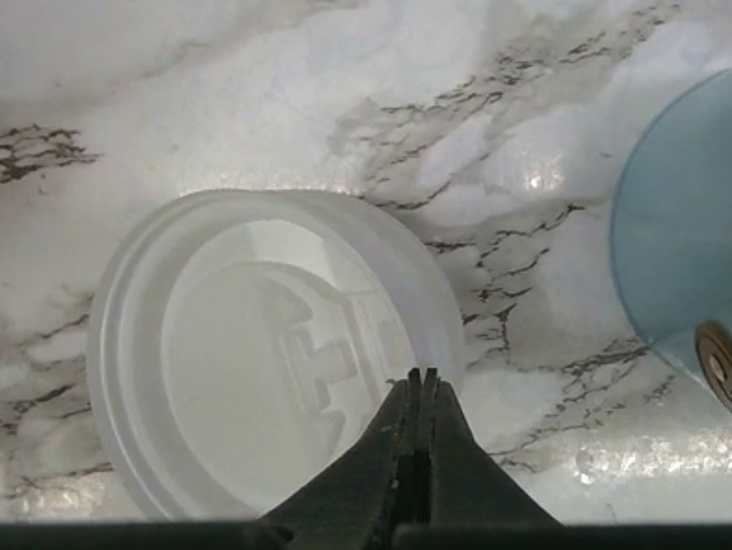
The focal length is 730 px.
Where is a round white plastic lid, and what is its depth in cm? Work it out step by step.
Pixel: (272, 348)
Edge pixels: (100, 432), (411, 232)
Span in the image = √((411 − 100)² + (432 − 232)²) = 370 px
Physical span ≈ 10.6 cm
Distance from the camera = focal length × physical span ÷ span in the image = 730 × 10.6 ÷ 370 = 20.9 cm
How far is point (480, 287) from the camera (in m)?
0.23
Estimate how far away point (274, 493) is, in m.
0.21
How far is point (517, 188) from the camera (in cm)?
22.7
